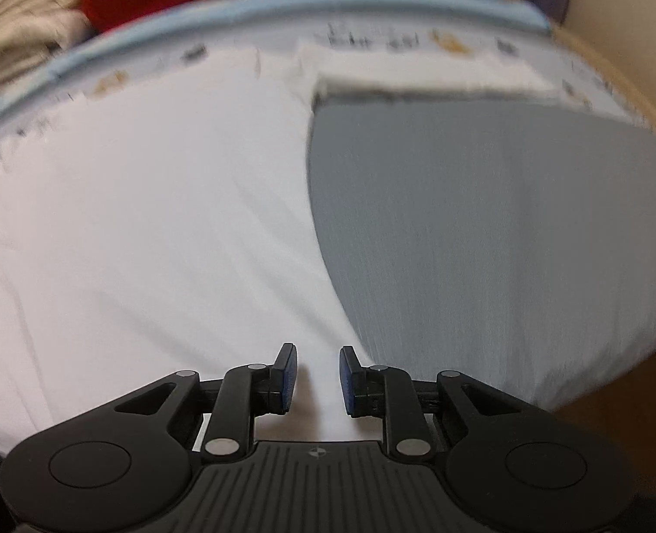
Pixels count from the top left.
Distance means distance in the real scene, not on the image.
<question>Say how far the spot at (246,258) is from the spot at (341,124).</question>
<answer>7.1 in</answer>
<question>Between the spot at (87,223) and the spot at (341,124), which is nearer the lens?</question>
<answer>the spot at (87,223)</answer>
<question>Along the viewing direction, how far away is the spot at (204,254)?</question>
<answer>9.1 in</answer>
